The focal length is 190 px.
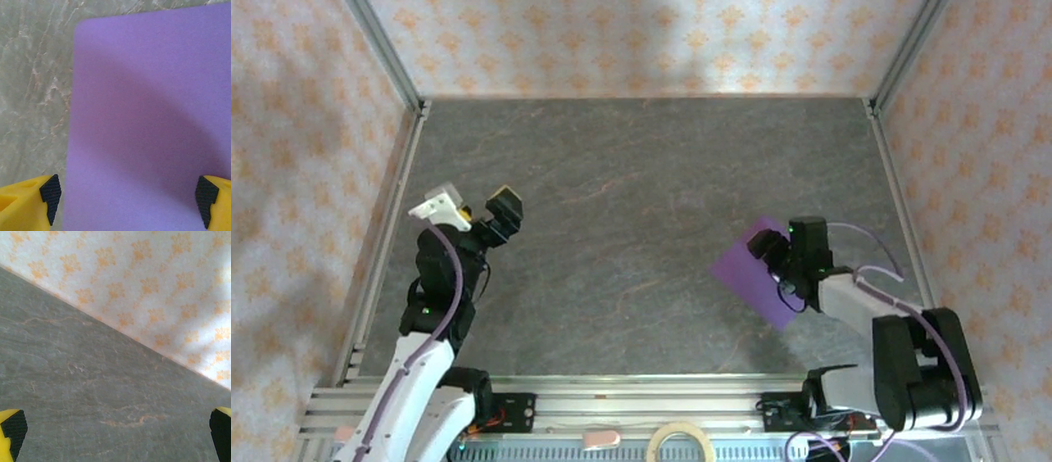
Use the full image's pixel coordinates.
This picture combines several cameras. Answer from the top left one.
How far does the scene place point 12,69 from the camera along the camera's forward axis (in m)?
0.199

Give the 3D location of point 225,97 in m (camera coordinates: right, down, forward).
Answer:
(0.052, -0.008, 0.084)

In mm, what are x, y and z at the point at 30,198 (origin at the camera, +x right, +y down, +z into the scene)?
(-31, 31, 72)

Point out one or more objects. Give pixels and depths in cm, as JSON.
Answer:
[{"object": "sheet", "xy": [175, 111], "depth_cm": 9.9}]

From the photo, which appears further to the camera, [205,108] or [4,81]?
[4,81]

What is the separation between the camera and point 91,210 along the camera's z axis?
13.9 cm

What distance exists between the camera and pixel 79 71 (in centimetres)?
13.9

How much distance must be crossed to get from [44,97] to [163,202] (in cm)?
12.7

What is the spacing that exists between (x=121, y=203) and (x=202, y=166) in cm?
6.0

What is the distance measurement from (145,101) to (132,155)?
3.4cm

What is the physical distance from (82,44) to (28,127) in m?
0.101

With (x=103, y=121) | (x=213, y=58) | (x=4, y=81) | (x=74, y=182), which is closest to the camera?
(x=213, y=58)

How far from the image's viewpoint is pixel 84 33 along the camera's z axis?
13.3 centimetres

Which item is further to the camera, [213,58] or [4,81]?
[4,81]

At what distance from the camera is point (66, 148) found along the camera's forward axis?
6.03 inches

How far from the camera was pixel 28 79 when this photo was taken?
0.596 ft

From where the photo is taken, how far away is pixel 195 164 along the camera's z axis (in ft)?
0.310

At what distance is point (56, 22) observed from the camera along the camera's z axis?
0.152m
